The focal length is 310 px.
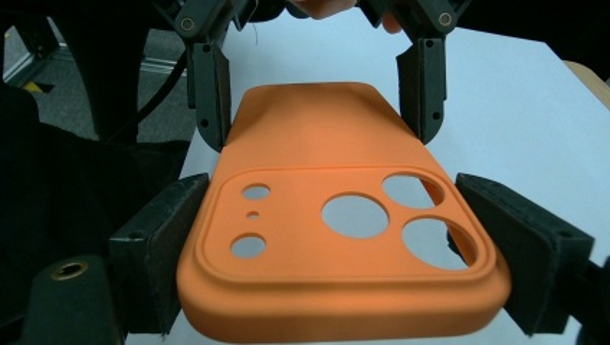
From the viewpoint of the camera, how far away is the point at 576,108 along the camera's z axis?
400 millimetres

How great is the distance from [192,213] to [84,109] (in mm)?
1232

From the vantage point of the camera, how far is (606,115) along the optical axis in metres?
0.400

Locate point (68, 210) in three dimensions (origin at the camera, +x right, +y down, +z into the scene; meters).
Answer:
(-0.185, 0.030, 0.242)

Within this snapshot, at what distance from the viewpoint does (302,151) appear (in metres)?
0.099

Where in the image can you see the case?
(338, 237)

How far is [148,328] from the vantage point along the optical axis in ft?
0.209

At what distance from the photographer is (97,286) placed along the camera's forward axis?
0.170 ft

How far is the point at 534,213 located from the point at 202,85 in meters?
0.110

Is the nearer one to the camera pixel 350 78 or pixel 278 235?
pixel 278 235

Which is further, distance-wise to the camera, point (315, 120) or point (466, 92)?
point (466, 92)

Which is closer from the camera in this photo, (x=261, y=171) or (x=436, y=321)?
(x=436, y=321)

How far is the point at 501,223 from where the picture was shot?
7.1 cm

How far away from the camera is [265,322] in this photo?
60 mm

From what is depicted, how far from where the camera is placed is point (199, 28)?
119 millimetres

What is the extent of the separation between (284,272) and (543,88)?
50.3 centimetres

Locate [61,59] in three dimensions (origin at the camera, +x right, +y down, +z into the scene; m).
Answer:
(-0.927, -0.429, 1.182)

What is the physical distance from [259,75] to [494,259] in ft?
0.982
